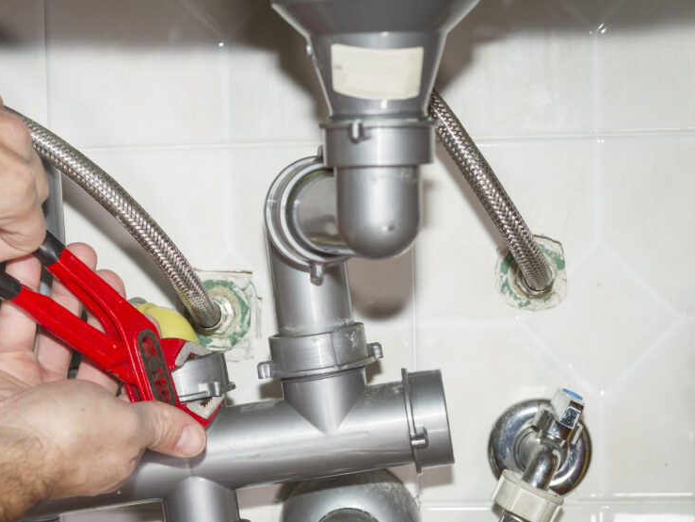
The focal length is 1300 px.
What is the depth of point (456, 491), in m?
0.910
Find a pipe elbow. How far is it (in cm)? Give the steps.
Pixel: (379, 209)
Edges: (378, 258), (379, 167)
Span in the image = sqrt((379 - 378)**2 + (258 - 167)**2) = 91 px
Real span ~ 5.0 cm
Distance = focal length * real span / span in the image = 1300 * 5.0 / 91 = 71.4 cm
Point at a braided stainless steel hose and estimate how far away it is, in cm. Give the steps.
Pixel: (129, 220)
Edges: (13, 110), (219, 317)
Span in the image = sqrt((219 - 13)**2 + (317 - 110)**2) = 292 px
Real span ~ 18.2 cm
Distance = focal length * real span / span in the image = 1300 * 18.2 / 292 = 81.0 cm
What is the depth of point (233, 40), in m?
0.884
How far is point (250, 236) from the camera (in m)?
0.905
